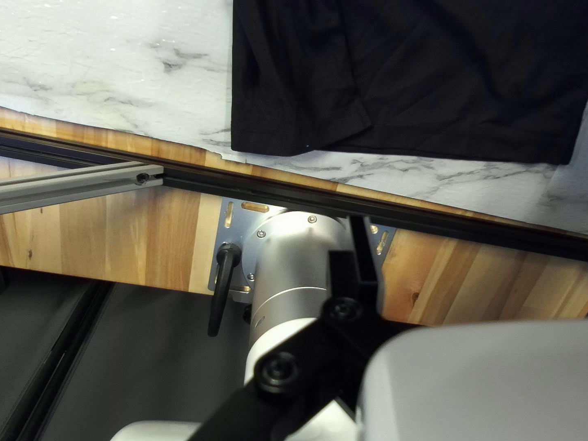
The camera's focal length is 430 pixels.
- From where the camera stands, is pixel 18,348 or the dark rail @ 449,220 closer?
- The dark rail @ 449,220
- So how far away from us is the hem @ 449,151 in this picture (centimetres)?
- 41.3 centimetres
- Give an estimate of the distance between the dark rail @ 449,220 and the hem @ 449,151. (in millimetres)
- 78 millimetres
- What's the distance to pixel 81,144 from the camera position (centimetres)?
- 40.9 centimetres
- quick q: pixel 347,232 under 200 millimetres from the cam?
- No
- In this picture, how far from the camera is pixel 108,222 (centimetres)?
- 45.3 centimetres
